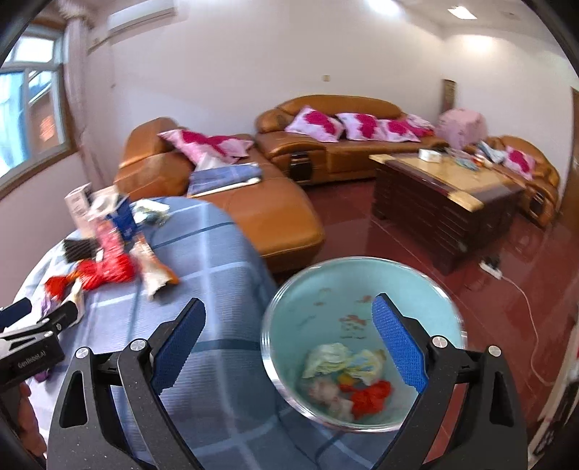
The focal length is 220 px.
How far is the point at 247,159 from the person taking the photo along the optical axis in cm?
169.0

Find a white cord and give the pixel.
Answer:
(521,289)

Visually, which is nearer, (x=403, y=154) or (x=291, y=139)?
(x=403, y=154)

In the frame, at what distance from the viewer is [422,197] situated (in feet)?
3.416

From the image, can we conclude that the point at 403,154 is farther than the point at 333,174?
No

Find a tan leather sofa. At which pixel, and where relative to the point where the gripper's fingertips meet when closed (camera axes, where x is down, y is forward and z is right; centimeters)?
(275, 217), offset (-11.4, 74.5, -4.3)

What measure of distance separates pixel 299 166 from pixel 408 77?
2.836 metres

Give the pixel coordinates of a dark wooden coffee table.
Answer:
(434,195)

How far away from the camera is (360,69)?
90.67 inches

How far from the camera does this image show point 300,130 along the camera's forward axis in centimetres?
196.2

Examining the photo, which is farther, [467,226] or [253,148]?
[253,148]

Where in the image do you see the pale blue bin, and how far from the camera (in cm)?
(326, 282), 29.8 cm

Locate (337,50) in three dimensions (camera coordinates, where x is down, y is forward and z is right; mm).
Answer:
(-2435, 2086, 664)

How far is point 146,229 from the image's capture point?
383mm

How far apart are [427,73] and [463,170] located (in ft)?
10.130

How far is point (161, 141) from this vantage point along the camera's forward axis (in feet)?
3.861

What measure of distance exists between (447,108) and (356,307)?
4.656m

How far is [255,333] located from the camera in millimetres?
223

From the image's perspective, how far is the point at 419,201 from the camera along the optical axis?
3.505 ft

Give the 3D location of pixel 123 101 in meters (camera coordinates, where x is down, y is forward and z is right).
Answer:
(-1.525, 1.652, -1.833)

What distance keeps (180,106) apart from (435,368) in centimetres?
272.6
